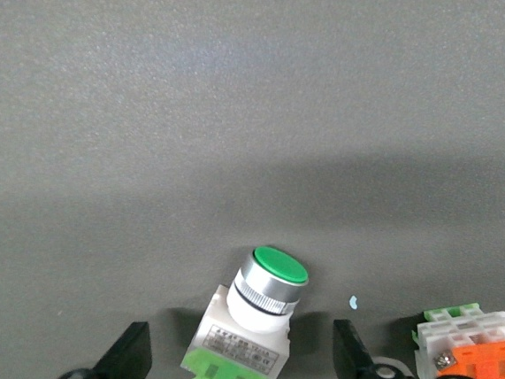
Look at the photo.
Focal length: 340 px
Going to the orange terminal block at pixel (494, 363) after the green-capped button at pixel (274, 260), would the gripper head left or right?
Right

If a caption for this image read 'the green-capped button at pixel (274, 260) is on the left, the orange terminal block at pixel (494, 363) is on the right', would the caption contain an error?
No

